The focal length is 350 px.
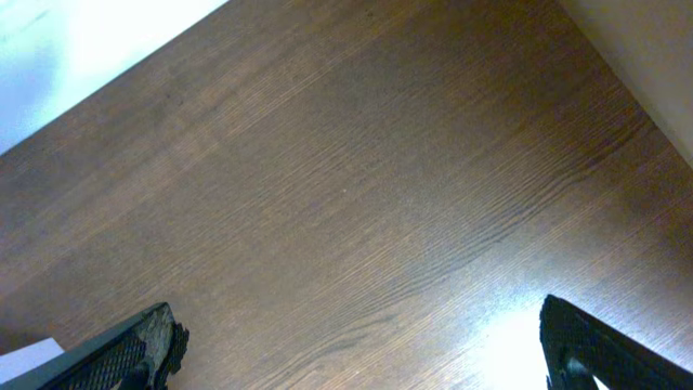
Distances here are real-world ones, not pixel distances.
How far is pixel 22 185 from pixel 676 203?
0.758 metres

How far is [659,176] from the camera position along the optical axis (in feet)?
1.282

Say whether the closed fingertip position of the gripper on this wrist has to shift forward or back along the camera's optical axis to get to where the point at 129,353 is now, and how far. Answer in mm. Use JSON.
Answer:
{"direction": "back", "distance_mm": 23}

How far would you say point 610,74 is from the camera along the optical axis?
0.403 meters

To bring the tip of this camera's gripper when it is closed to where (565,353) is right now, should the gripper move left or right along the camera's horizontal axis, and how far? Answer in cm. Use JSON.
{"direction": "right", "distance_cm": 5.0}

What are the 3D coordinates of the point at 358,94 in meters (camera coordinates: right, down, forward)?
(0.018, -0.116, 0.413)

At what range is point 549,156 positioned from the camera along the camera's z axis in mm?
398

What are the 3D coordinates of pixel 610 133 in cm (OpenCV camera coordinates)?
(30.5, -6.8, 39.7)

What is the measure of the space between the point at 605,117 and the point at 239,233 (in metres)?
0.441

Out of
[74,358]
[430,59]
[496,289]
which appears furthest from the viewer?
[430,59]

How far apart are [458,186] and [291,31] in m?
0.271

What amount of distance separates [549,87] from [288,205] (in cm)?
33.2

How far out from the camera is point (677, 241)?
0.384 m

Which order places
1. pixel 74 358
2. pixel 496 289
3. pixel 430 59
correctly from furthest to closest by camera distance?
1. pixel 430 59
2. pixel 496 289
3. pixel 74 358

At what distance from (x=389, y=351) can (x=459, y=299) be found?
0.097 metres

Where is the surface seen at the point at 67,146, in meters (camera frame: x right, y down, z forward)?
(-0.334, -0.057, 0.421)

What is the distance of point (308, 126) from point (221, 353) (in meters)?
0.277

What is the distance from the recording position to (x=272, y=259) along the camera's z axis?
15.77 inches

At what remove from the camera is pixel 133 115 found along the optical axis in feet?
1.383

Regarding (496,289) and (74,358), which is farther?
(496,289)

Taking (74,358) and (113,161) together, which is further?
(113,161)

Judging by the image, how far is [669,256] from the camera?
0.383 metres

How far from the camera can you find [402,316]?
389mm

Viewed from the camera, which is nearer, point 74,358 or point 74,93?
point 74,358

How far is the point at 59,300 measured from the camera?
405 millimetres

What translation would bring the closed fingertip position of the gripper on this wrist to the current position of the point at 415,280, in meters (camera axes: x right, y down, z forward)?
(0.080, 0.061, 0.297)

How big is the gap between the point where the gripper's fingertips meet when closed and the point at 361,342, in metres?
0.322
